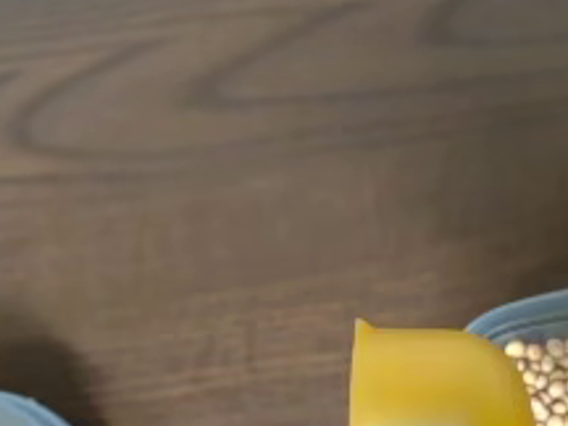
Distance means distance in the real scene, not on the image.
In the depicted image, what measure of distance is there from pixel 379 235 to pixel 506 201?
0.209 ft

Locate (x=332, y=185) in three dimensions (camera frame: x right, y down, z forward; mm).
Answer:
(25, -13, 438)

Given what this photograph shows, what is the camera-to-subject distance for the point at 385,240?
0.418 m

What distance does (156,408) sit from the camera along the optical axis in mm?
406

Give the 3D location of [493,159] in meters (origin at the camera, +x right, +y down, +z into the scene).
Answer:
(0.105, -0.026, 0.426)

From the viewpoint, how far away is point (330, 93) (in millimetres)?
463

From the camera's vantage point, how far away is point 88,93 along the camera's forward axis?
49.7 cm

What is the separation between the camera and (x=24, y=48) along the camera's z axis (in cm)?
52.2

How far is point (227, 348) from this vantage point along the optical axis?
41.1 centimetres

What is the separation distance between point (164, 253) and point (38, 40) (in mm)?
168

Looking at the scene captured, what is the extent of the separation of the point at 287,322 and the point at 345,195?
0.072 m

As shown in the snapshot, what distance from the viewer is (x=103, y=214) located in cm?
46.0

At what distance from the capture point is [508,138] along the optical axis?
0.429 m

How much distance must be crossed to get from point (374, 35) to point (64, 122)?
0.587 feet

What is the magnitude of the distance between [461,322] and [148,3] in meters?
0.267

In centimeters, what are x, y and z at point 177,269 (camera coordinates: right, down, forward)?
(-5.3, 2.9, 43.7)

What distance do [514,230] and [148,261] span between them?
0.184 m

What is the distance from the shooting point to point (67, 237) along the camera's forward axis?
1.505 ft
